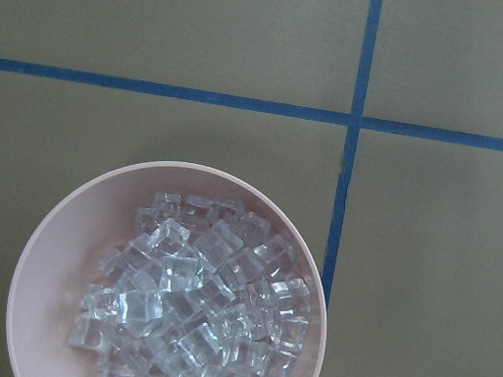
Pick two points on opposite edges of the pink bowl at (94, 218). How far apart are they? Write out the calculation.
Physical size ~ 20.2 cm
Edge pixels: (7, 316), (326, 316)
Apparent size = 326 - 7 = 319 px
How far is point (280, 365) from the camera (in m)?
0.325
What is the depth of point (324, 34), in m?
0.382
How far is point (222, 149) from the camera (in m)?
0.382
